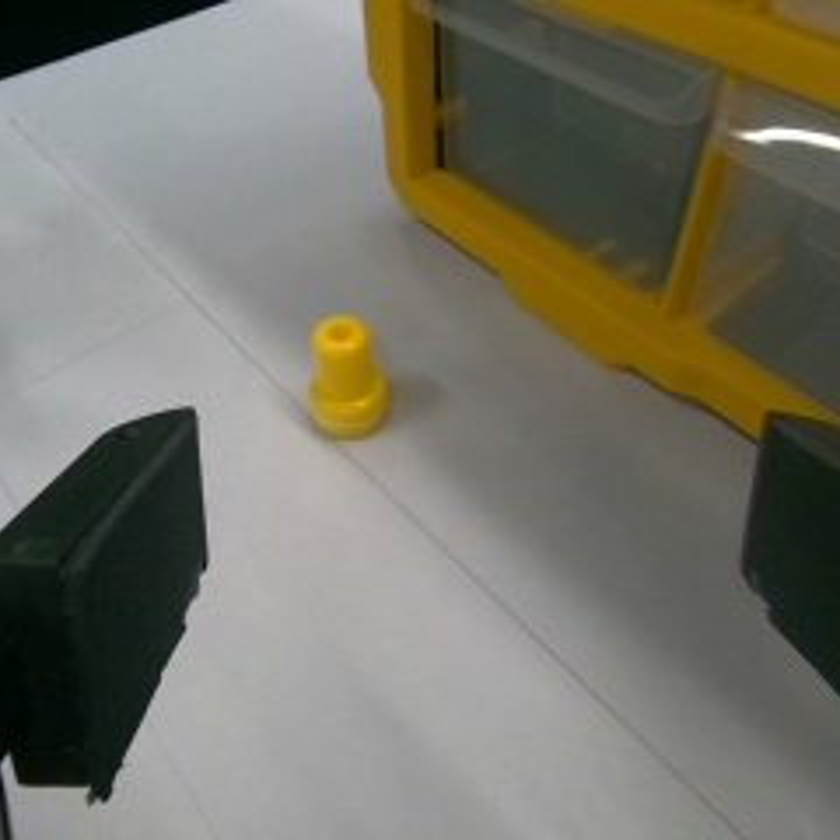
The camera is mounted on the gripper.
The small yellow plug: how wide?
25 mm
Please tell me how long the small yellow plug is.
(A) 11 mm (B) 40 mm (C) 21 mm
B
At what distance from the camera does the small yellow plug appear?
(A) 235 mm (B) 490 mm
A
